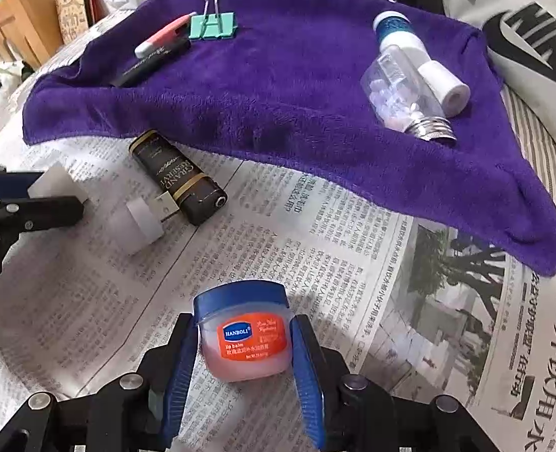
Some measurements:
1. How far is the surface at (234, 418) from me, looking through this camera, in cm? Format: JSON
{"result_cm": 10.5}
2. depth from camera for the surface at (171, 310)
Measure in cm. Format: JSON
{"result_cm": 13.0}
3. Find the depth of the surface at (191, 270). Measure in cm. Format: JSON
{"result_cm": 14.0}
